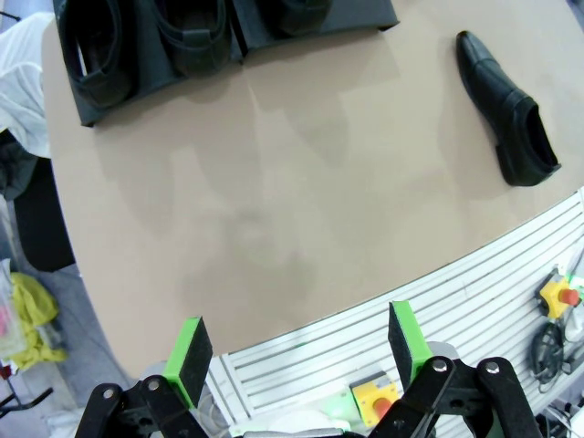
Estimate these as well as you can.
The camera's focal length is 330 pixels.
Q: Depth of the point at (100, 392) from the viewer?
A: About 9.3 centimeters
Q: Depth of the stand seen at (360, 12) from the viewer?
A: About 36.4 centimeters
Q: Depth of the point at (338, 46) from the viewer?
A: About 42.8 centimeters
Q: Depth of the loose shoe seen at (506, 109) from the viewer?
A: About 39.4 centimeters
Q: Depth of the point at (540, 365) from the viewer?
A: About 60.3 centimeters
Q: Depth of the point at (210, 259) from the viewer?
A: About 40.9 centimeters
